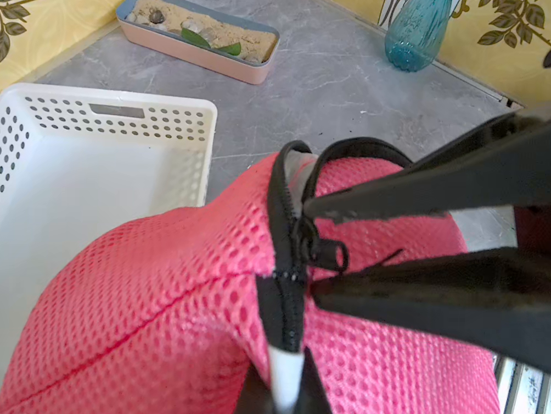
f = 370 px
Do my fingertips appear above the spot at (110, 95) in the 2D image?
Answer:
No.
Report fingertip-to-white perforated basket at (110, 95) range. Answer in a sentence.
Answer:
The white perforated basket at (110, 95) sits 17.1 inches from the gripper's fingertips.
